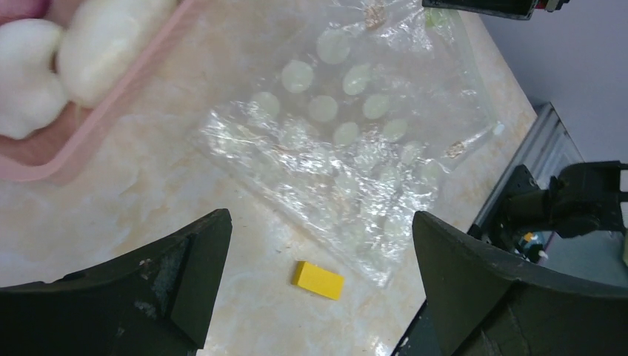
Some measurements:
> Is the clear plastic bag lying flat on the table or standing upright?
Lying flat
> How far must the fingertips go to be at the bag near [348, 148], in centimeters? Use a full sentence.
Measured from the fingertips, the bag near [348, 148] is 24.5 centimeters away.
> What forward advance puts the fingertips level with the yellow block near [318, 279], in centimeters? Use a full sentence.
In the pointing direction, the distance still to close between the jaws and the yellow block near [318, 279] is 4.7 centimeters.
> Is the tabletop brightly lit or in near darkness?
Brightly lit
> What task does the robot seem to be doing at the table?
It seems to be handling a clear plastic bag and a small block, perhaps to put the block in the bag.
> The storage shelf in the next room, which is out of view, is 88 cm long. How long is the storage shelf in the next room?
The storage shelf in the next room is 88 cm long.
